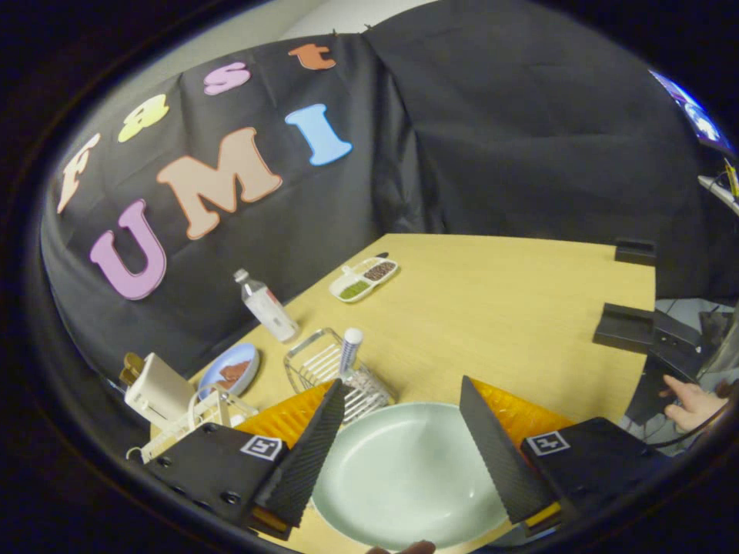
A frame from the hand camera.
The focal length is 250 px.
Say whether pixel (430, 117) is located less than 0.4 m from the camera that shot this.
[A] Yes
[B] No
B

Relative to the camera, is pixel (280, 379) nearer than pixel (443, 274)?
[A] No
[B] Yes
B

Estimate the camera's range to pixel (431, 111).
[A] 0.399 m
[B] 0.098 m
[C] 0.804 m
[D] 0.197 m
C

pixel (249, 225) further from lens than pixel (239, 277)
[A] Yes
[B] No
A

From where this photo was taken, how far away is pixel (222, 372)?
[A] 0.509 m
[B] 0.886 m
A

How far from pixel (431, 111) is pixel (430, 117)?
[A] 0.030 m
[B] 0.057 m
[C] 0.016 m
A

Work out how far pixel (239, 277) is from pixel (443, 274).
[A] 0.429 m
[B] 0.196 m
A

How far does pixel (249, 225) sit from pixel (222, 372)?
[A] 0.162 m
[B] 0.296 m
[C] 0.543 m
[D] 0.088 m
C

